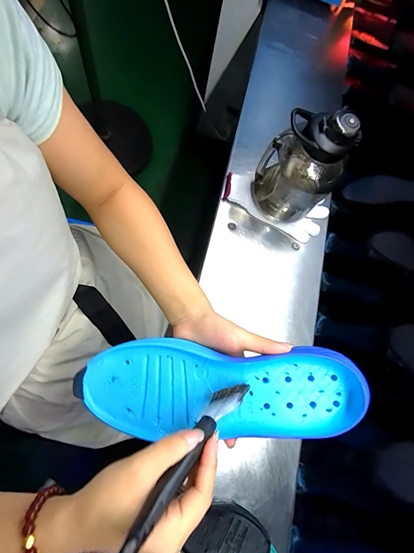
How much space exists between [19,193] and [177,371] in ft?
0.710

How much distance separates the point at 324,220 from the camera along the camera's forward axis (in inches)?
25.63

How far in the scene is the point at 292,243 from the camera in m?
0.627

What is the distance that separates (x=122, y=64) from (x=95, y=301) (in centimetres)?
153.0

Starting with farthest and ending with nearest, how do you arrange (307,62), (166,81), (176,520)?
(166,81)
(307,62)
(176,520)

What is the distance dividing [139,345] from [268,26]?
2.847ft

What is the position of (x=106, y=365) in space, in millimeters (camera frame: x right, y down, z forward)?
(-104, 92, 318)

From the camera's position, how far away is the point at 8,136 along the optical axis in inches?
7.78

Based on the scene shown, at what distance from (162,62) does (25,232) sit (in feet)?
4.949

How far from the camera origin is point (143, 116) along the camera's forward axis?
148.9cm

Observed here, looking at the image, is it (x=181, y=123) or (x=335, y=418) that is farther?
(x=181, y=123)

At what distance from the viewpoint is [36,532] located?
212 millimetres

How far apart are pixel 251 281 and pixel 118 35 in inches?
59.53

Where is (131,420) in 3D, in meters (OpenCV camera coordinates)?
(-0.076, 0.147, 0.311)

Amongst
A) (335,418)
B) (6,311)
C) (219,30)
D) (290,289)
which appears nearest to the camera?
(6,311)

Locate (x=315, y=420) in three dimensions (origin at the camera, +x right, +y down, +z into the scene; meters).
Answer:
(0.106, 0.141, 0.299)

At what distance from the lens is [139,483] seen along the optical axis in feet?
0.694

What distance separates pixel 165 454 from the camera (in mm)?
226

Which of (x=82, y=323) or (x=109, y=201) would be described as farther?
(x=82, y=323)

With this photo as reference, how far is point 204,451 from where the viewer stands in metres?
0.242

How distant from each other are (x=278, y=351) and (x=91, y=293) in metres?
0.234

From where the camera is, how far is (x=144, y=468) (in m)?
0.217
